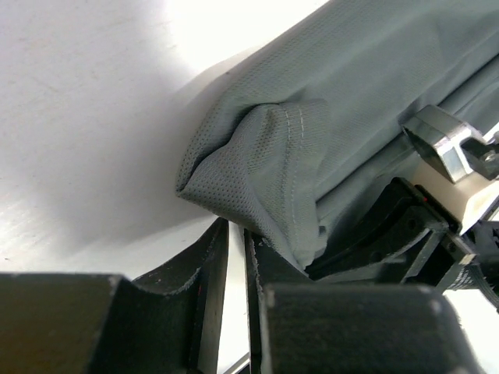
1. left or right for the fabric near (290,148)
right
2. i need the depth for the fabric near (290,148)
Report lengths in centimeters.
14.1
